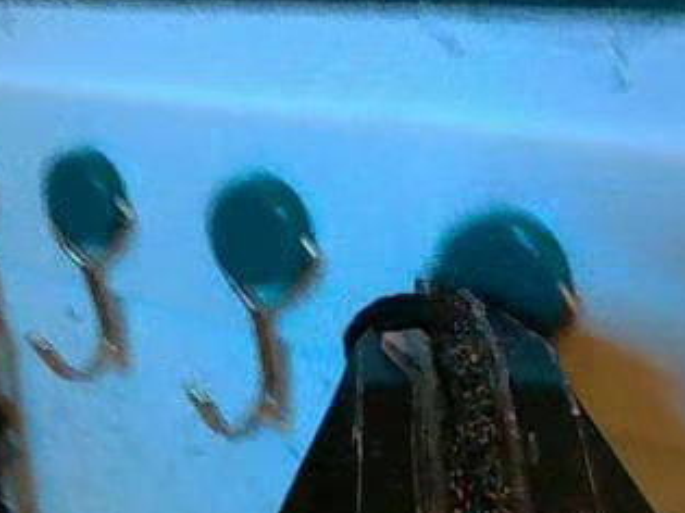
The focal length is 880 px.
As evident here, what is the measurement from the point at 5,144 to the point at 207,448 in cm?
7.3

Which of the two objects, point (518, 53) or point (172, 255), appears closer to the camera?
point (518, 53)

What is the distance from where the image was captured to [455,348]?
0.091 meters

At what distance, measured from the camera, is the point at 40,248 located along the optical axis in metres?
0.178

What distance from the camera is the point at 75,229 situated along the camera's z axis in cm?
17.0

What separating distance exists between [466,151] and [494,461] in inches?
2.11

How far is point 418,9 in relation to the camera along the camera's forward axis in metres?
0.121

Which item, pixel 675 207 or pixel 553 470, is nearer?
pixel 553 470

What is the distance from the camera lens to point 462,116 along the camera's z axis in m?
0.120

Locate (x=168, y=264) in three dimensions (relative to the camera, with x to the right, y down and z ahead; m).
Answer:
(-0.031, 0.001, 0.158)

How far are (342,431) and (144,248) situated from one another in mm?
89

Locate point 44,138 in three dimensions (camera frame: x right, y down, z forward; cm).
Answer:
(-5.7, -2.3, 16.9)

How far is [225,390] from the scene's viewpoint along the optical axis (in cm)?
16.0

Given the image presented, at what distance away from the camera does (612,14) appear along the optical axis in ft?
0.349

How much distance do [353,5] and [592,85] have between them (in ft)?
0.123

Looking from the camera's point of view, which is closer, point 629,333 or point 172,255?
point 629,333

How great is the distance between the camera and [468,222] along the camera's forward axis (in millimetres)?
122
